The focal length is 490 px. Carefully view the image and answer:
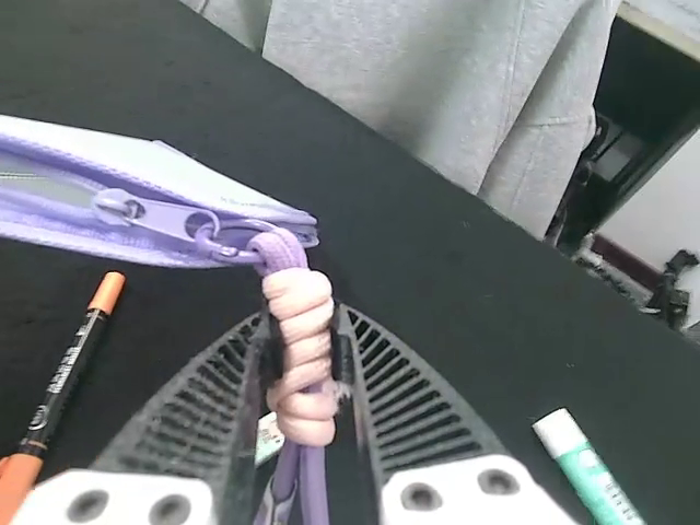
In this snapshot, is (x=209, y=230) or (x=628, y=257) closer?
(x=209, y=230)

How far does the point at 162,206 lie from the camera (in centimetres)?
14.4

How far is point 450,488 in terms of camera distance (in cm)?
7.9

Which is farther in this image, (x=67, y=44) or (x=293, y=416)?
(x=67, y=44)

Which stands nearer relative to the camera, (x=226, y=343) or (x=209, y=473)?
(x=209, y=473)

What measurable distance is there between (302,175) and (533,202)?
0.245 metres

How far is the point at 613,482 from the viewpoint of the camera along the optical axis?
0.263m

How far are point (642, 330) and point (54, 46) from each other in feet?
1.684

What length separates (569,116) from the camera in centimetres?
44.9

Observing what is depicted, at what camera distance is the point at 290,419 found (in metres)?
0.134

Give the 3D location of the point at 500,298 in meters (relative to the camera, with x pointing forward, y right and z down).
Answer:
(0.353, 0.101, 0.025)

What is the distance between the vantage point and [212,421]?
9.5 centimetres

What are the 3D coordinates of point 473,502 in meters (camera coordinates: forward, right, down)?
(0.077, 0.018, 0.037)

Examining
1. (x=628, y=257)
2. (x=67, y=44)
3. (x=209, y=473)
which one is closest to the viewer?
(x=209, y=473)

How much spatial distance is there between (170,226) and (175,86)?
12.37 inches

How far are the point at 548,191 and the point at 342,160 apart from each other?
0.214 m

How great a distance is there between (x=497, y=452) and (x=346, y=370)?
42 millimetres

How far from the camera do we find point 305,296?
0.442 feet

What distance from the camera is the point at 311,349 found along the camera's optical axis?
0.437ft

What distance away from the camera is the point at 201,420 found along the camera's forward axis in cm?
9.5

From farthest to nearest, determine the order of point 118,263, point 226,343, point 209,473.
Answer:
point 118,263 > point 226,343 > point 209,473

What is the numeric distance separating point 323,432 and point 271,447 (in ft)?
0.338

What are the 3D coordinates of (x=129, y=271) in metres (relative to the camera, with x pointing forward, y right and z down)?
(0.274, -0.127, 0.005)
